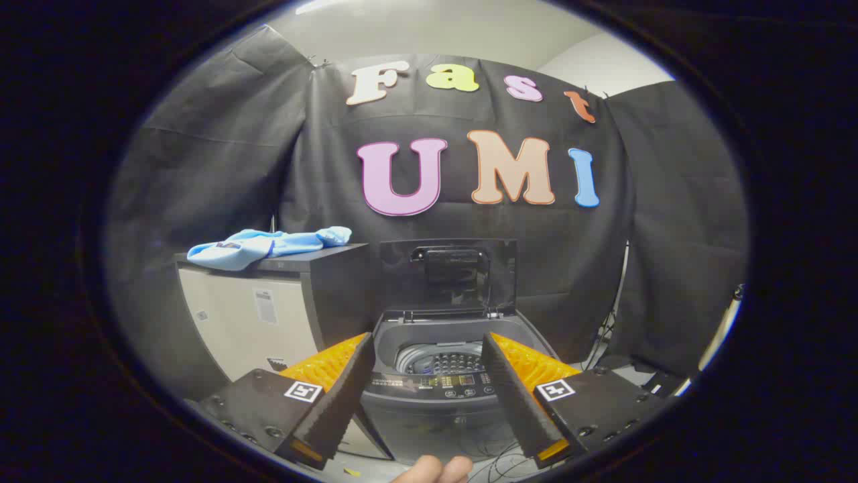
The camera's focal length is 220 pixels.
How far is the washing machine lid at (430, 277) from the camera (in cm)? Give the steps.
Actual size ≈ 33.7 cm
Endpoints: (382, 280), (515, 273)
Apparent size = √((515 − 382)² + (280 − 273)²) = 133 px
Depth = focal length × actual size / apparent size = 220 × 33.7 / 133 = 55.7 cm
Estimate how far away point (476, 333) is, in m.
0.47
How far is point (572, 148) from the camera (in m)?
0.70
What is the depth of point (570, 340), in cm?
81.7
